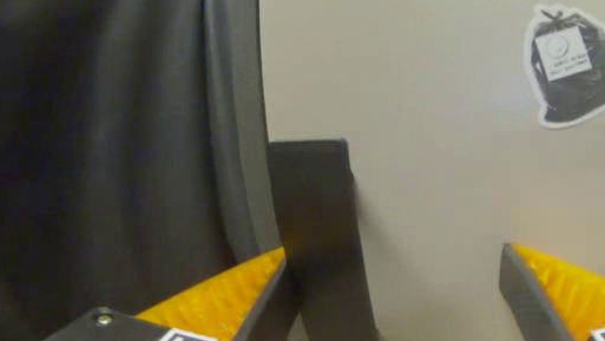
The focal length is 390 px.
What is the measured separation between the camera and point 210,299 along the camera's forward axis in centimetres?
12.7

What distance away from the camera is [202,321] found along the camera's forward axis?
0.373ft

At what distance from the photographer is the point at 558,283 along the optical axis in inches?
4.31

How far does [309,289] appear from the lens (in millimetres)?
154

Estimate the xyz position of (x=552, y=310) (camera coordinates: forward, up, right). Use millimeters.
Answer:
(95, -55, 71)

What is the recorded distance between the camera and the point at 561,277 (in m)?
0.111

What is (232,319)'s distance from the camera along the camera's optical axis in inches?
4.58

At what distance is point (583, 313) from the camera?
9.0 centimetres

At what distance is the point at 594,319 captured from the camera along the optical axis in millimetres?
85

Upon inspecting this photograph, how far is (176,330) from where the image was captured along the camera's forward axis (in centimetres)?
10.1

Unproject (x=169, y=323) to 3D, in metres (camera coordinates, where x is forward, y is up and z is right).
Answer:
(0.111, -0.057, -0.046)
